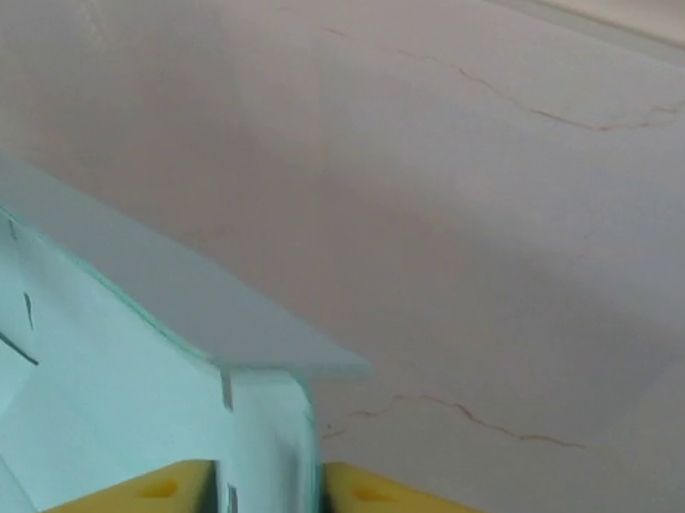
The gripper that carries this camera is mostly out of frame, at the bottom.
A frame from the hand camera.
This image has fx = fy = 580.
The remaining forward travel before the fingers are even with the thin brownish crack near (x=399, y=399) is 13 cm.
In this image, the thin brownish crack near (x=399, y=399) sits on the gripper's right.
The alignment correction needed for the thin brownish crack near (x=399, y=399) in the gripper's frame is 6 cm right and 8 cm down.
